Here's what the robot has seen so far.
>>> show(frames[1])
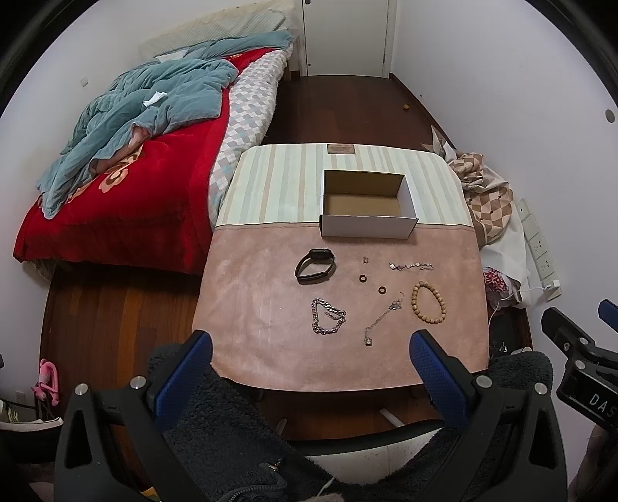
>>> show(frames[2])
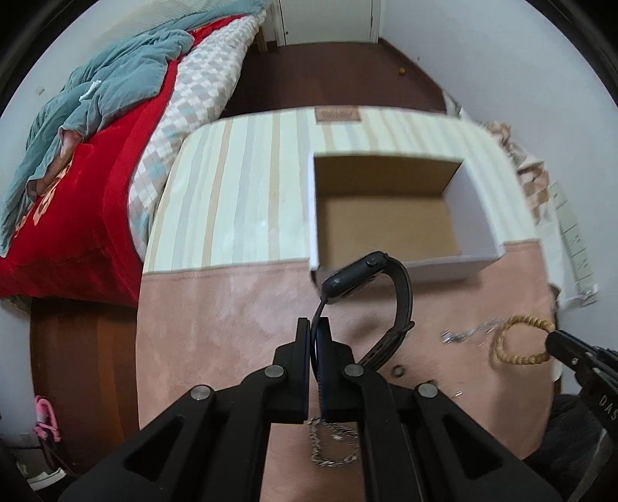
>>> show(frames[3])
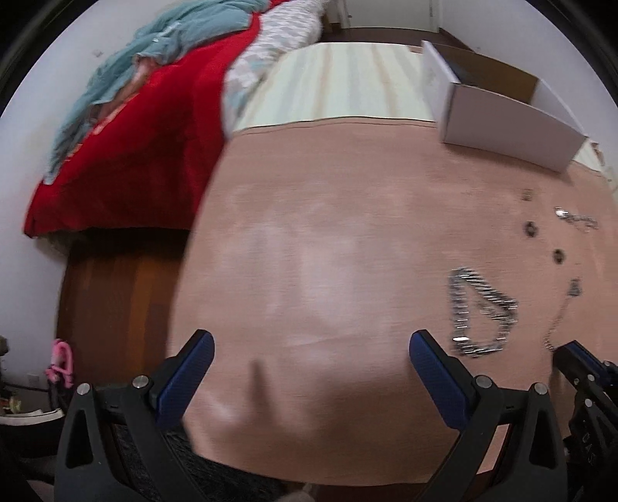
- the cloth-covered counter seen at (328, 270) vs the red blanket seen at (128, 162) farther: red blanket
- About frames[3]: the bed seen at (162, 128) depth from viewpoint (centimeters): 28.7
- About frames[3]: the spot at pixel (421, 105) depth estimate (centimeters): 20.6
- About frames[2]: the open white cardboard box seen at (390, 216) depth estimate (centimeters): 26.8
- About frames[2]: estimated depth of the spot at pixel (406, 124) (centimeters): 33.0
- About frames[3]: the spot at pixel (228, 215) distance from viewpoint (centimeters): 19.8
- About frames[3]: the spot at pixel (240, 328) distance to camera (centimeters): 16.1
